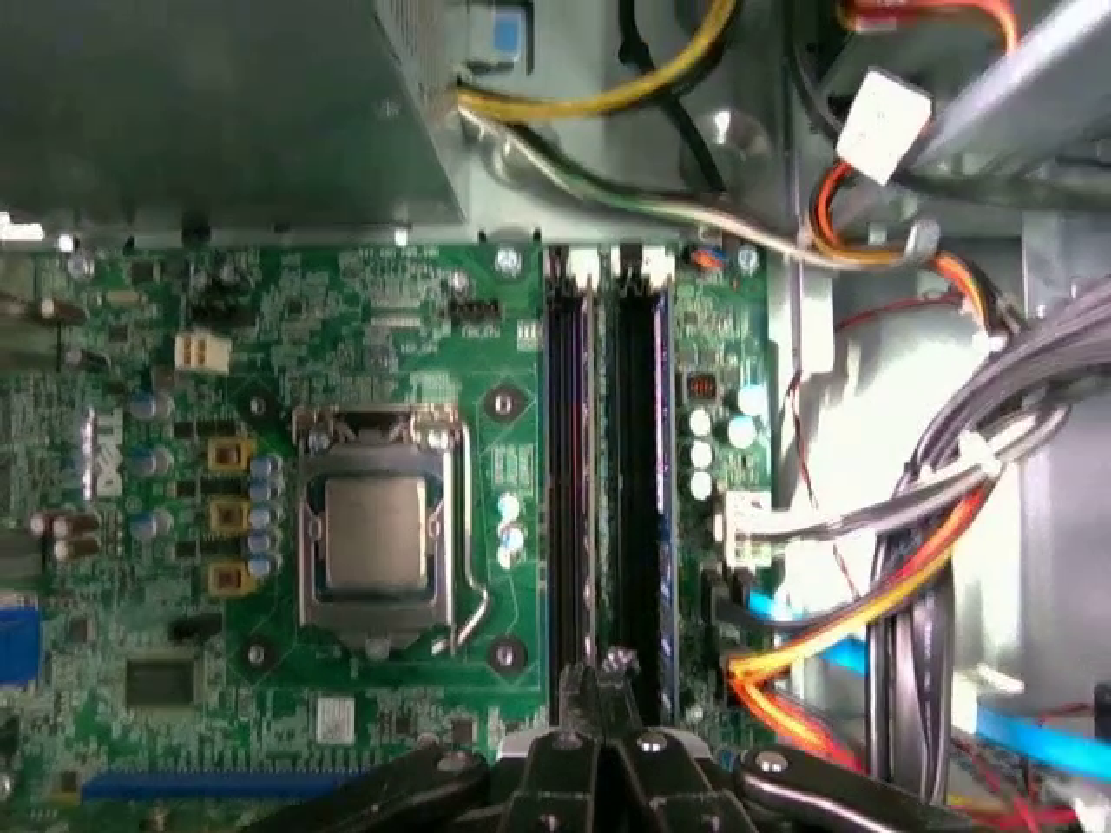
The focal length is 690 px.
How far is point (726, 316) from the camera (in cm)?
20.9
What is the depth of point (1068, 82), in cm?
11.0
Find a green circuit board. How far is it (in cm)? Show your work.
Location: (183, 667)
Edges: (267, 250), (274, 770)
Apparent size = √((274 - 267)² + (770 - 250)²) = 520 px
Actual size ≈ 15.8 cm
Depth = focal length · actual size / apparent size = 690 · 15.8 / 520 = 21.0 cm
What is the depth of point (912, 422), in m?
0.222
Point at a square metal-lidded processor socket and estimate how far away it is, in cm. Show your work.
Location: (375, 542)
Edges: (375, 476), (375, 590)
Apparent size = 590 - 476 = 114 px
Actual size ≈ 3.4 cm
Depth = focal length · actual size / apparent size = 690 · 3.4 / 114 = 20.6 cm
